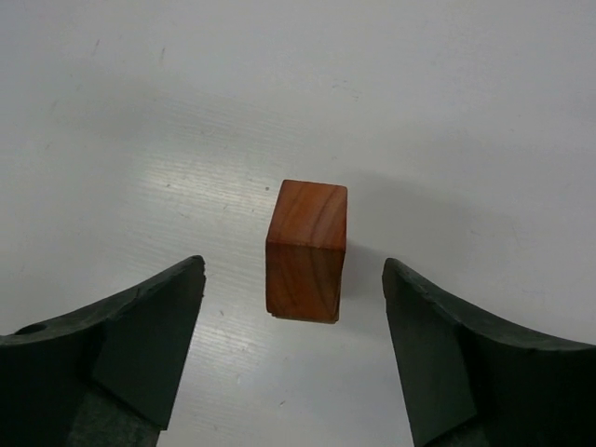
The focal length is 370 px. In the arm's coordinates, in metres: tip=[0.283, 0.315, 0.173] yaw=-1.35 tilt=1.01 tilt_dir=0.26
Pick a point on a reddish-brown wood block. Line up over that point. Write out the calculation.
Reddish-brown wood block: pixel (304, 246)
Spot straight below the gripper: (293, 266)
Gap right in the picture: about 0.005 m
Gap up in the picture: about 0.008 m
Picture right, in the arm's axes = (cos(yaw), sin(yaw)) = (cos(-1.35), sin(-1.35)) = (0.219, -0.976)
Picture up, in the arm's axes = (-sin(yaw), cos(yaw)) = (0.976, 0.219)
Move = gap right * picture right + gap up * picture up = 0.005 * (0.219, -0.976) + 0.008 * (0.976, 0.219) = (0.009, -0.003) m
New position = tip + move = (0.283, 0.315) + (0.009, -0.003) = (0.292, 0.312) m
Distance to move = sqrt(0.009^2 + (-0.003)^2) = 0.009 m
Lined up to begin with (within 0.02 m)? 0.009 < 0.02, so yes
